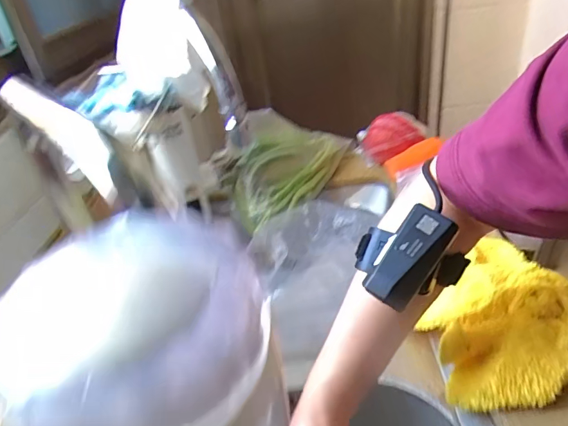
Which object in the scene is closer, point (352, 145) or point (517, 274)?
point (517, 274)

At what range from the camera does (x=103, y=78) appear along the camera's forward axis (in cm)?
50.1

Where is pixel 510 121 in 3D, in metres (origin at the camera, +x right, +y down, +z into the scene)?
(0.134, -0.054, 0.237)

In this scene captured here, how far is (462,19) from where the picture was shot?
4.193ft

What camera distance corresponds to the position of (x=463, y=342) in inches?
14.15

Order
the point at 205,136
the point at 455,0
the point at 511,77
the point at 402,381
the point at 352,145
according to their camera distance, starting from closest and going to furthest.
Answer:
1. the point at 402,381
2. the point at 352,145
3. the point at 205,136
4. the point at 455,0
5. the point at 511,77

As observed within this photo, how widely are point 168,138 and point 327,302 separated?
11.69 inches

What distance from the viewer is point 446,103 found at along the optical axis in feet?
4.408

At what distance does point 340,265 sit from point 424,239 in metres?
0.248

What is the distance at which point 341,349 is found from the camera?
29.9 centimetres

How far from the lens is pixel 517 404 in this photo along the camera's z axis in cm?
32.1

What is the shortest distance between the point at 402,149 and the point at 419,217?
39.7 centimetres

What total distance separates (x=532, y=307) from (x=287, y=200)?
357 mm

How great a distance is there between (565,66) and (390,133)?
1.450 ft

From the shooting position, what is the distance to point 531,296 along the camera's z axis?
0.362 meters

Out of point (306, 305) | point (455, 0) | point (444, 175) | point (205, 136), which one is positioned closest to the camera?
point (444, 175)

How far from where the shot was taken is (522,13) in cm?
132.9

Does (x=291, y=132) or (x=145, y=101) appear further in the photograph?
(x=291, y=132)

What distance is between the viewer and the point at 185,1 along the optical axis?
1.227 ft

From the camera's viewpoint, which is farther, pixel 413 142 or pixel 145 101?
pixel 413 142

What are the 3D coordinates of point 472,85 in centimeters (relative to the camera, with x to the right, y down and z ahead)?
(63.2, -42.6, 134.8)

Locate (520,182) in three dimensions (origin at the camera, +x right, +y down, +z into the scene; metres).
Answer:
(0.141, -0.018, 0.239)

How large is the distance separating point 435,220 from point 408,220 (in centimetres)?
1.7
